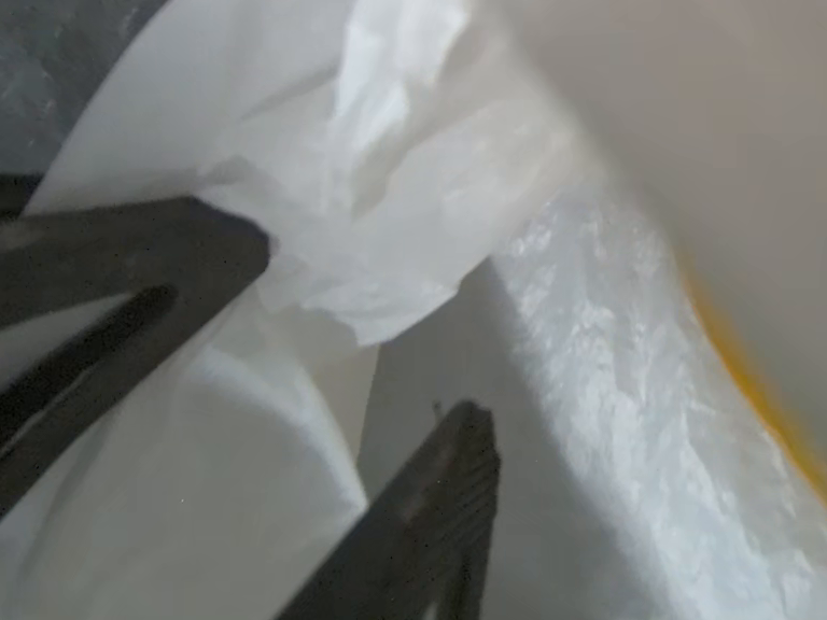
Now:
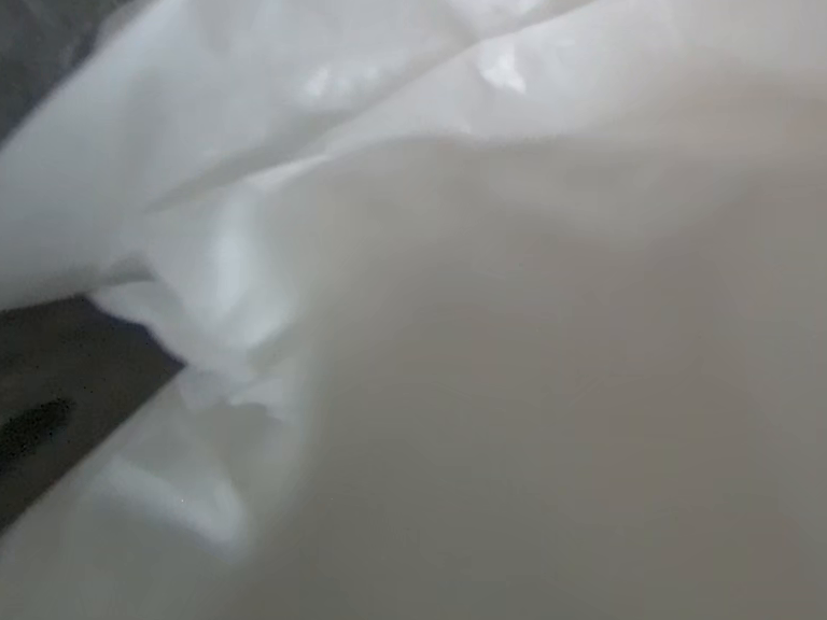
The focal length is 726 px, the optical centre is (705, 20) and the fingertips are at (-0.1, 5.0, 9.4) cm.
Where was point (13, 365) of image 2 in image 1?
[135, 247]
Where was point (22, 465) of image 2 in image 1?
[134, 343]
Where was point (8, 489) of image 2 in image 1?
[125, 361]
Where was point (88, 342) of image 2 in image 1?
[191, 237]
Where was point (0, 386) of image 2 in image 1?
[125, 264]
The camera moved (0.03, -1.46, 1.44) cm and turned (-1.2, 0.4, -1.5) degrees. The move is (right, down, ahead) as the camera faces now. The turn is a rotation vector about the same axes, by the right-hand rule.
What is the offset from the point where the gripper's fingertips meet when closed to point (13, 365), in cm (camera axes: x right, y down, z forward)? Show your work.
In image 1: (135, 247)
Lens distortion: small
Corrected for the turn = (135, 247) rotated by (1.2, -0.4, 1.5) degrees = (125, 217)
Disparity in y = 217 - 365 = -148 px
Pixels from centre = 217 - 20 = 197 px
Depth = (focal length × move down - pixels from centre × move ahead) / disparity = (726 × (-1.46) - 197 × 1.44) / (-148) = (-1059.96 - 283.68) / (-148) = -1343.64 / (-148) = 9.1 cm
Right of the camera ≈ -8.6 cm
Down from the camera ≈ 4.0 cm
Offset = (right, down, depth) - fingertips = (-8.6, 4.0, 9.1) - (-0.1, 5.0, 9.4) = (-8.5, -1.0, -0.3) cm
Would the fingertips close on that exact spot? no
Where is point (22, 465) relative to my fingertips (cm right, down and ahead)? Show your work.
In image 1: (134, 343)
Lens distortion: small
Corrected for the turn = (134, 343) rotated by (1.2, -0.4, 1.5) degrees = (123, 312)
Disparity in y = 312 - 465 = -153 px
Pixels from centre = 312 - 20 = 292 px
Depth = (focal length × move down - pixels from centre × move ahead) / disparity = (726 × (-1.46) - 292 × 1.44) / (-153) = (-1059.96 - 420.48) / (-153) = -1480.44 / (-153) = 9.7 cm
Right of the camera ≈ -9.1 cm
Down from the camera ≈ 5.6 cm
Offset = (right, down, depth) - fingertips = (-9.1, 5.6, 9.7) - (-0.1, 5.0, 9.4) = (-9.0, 0.6, 0.3) cm
Would the fingertips close on that exact spot? no
